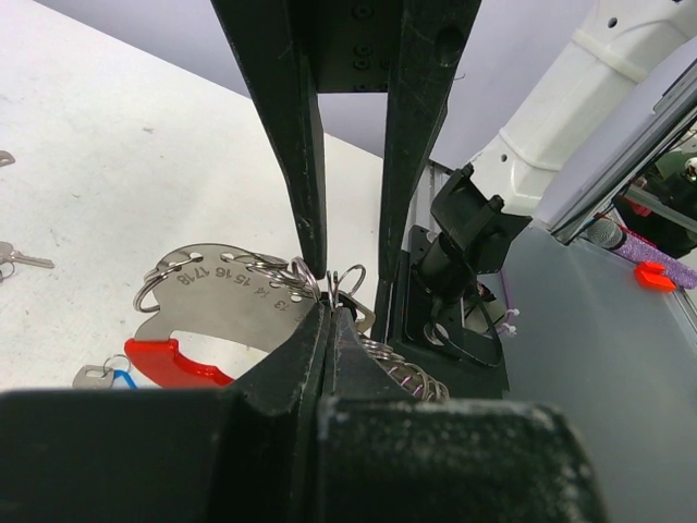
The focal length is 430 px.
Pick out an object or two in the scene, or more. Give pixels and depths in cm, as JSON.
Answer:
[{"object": "steel numbered plate", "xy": [218, 296], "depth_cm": 14.8}]

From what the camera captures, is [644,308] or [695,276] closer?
[644,308]

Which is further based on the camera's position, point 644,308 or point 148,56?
point 644,308

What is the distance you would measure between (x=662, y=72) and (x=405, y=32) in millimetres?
655

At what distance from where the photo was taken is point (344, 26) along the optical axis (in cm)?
11.1

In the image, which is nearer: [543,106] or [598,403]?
[543,106]

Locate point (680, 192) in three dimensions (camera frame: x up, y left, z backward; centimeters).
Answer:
(19.8, -89.5, -113.4)

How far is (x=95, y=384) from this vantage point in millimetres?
297

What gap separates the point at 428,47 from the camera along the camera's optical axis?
11.1 cm

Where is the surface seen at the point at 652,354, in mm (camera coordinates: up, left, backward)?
(-126, -439, -606)

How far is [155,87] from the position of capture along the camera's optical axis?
57.7cm

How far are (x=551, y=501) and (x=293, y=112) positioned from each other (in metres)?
0.115

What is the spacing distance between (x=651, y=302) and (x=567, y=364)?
1.050 feet

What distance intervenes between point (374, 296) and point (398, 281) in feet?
0.129

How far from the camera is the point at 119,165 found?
1.483ft

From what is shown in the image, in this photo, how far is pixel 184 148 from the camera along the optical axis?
1.682 feet

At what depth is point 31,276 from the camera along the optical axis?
0.334 m

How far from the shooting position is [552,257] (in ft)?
2.238
